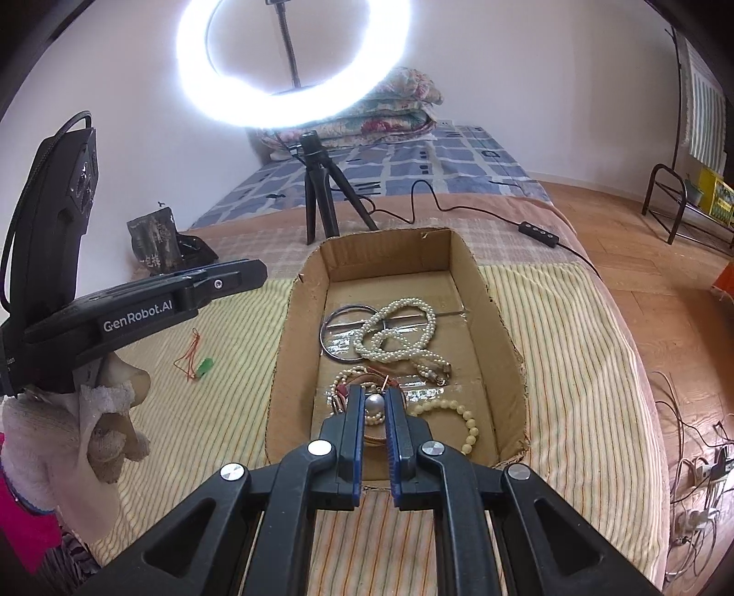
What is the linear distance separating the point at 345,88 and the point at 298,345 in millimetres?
279

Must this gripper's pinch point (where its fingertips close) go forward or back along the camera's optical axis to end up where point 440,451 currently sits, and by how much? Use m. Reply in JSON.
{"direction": "back", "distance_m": 0.056}

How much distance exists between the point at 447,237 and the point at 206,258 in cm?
42.5

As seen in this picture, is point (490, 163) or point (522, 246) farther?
point (490, 163)

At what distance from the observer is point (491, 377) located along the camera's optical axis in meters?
0.220

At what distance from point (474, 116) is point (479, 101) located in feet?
0.324

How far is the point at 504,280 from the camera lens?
1.038 feet

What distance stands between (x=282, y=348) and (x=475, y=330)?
0.582 feet

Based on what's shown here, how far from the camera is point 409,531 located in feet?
0.537

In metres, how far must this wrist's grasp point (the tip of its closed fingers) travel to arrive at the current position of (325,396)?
0.133

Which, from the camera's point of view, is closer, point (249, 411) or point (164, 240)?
point (249, 411)

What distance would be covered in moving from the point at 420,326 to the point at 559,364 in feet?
0.495

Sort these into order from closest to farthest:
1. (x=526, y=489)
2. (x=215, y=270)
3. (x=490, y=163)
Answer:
(x=526, y=489) → (x=215, y=270) → (x=490, y=163)

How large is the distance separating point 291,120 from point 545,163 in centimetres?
164.7

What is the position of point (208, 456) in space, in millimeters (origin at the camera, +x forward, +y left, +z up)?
(223, 160, -136)

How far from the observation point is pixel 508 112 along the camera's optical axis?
3.564 feet

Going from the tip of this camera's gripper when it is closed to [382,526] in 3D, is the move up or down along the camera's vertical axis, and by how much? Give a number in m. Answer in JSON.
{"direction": "down", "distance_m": 0.118}

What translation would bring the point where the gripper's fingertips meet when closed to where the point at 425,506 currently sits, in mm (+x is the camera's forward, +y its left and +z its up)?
(-66, -14, -14)

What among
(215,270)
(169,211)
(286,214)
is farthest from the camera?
(286,214)

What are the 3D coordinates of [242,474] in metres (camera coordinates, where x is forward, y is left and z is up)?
(0.060, 0.033, -0.040)

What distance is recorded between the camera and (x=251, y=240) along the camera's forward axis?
509mm

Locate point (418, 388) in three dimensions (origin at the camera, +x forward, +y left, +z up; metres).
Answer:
(0.241, -0.043, -0.061)

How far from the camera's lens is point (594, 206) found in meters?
1.080

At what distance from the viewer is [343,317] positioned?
12.27 inches

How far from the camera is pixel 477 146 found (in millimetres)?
851

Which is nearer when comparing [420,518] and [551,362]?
[420,518]

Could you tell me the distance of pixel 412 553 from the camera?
5.93 inches
